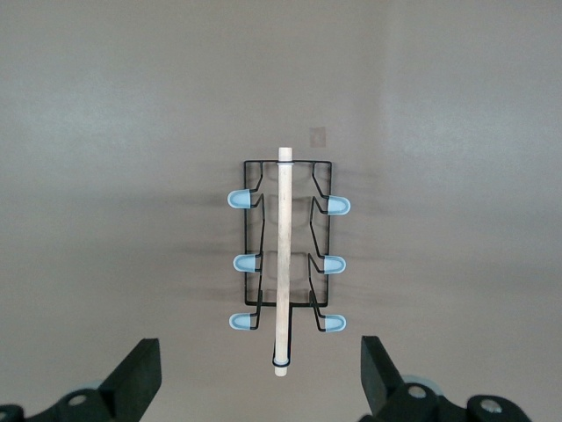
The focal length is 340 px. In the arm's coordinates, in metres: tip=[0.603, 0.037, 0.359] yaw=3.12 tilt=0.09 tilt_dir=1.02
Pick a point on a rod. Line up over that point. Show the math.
Rod: at (285, 153)
Where the gripper would land: (282, 243)
Gap right in the picture ≈ 0.005 m
Gap up in the picture ≈ 0.092 m
Picture right, in the arm's axes = (cos(yaw), sin(yaw)) = (cos(3.12), sin(3.12)) = (-1.000, 0.022)
Picture up, in the arm's axes = (-sin(yaw), cos(yaw)) = (-0.022, -1.000)
Move = gap right × picture right + gap up × picture up = 0.005 × (-1.000, 0.022) + 0.092 × (-0.022, -1.000) = (-0.007, -0.092) m
New position = tip + move = (0.603, 0.037) + (-0.007, -0.092) = (0.596, -0.055) m
Distance to move = √((-0.007)² + (-0.092)²) = 0.092 m
Lined up before the move (within 0.02 m)? 0.092 ≥ 0.02, so no
